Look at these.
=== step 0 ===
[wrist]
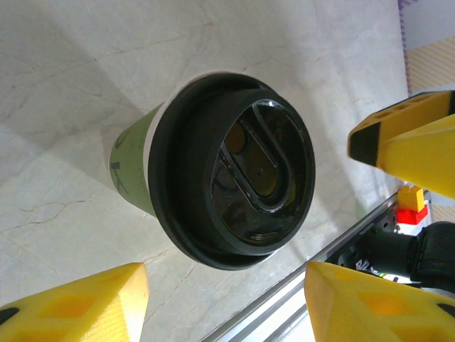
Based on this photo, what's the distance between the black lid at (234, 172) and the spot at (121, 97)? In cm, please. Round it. 14 cm
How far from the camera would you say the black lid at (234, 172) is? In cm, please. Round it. 12 cm
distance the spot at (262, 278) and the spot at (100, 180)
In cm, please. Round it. 20 cm
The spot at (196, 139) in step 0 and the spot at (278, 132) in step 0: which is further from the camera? the spot at (278, 132) in step 0
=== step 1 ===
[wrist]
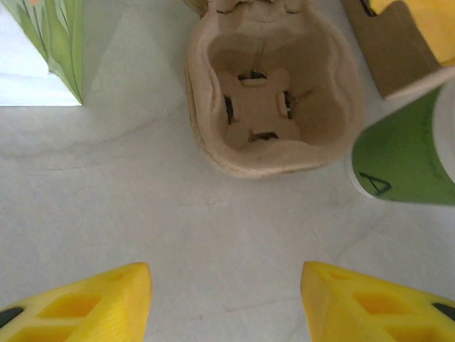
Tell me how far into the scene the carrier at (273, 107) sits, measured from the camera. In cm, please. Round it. 21 cm
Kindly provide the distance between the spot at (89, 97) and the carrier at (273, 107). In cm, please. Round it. 14 cm
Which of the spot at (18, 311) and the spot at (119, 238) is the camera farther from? the spot at (119, 238)
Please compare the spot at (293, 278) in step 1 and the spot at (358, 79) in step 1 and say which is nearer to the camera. the spot at (358, 79) in step 1
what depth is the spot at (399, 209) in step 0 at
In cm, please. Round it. 52 cm
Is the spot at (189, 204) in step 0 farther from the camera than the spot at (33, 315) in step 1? yes
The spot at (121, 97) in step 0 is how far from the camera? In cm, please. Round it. 21 cm
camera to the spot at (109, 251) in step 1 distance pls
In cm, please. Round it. 20 cm
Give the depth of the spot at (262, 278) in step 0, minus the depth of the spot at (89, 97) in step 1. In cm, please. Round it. 9 cm
